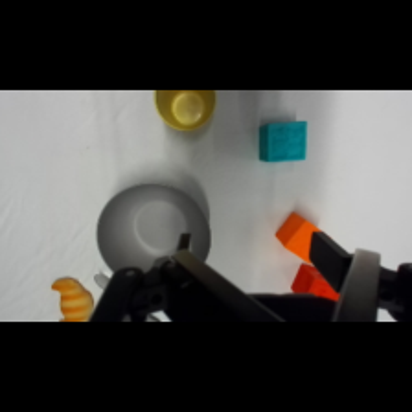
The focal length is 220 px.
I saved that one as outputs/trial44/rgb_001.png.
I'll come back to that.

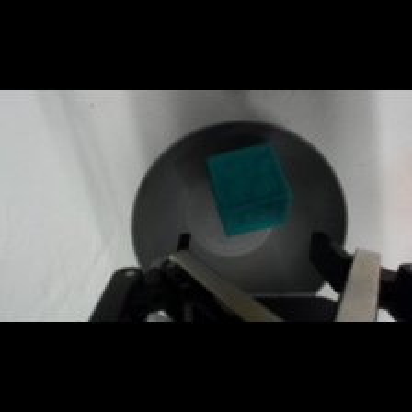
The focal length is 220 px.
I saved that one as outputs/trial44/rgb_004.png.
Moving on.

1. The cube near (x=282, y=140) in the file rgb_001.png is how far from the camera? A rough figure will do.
~32cm
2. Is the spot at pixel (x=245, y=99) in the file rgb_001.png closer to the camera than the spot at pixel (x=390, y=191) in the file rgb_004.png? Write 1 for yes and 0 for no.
0
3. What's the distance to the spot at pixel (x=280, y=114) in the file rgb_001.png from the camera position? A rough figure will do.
~36cm
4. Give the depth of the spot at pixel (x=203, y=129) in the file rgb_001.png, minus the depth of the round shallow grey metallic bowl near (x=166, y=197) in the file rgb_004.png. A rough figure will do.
15cm
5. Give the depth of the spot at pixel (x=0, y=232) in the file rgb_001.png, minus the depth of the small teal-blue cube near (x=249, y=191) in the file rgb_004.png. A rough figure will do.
23cm
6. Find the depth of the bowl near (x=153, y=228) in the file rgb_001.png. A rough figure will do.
~40cm
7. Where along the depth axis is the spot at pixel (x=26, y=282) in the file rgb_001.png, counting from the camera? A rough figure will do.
~42cm
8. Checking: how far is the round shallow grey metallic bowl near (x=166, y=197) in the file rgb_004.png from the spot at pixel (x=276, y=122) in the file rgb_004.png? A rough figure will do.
~13cm
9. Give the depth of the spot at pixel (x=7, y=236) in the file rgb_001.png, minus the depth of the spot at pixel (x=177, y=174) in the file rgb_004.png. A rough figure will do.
19cm
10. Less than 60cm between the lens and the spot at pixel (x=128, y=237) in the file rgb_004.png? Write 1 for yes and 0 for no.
1
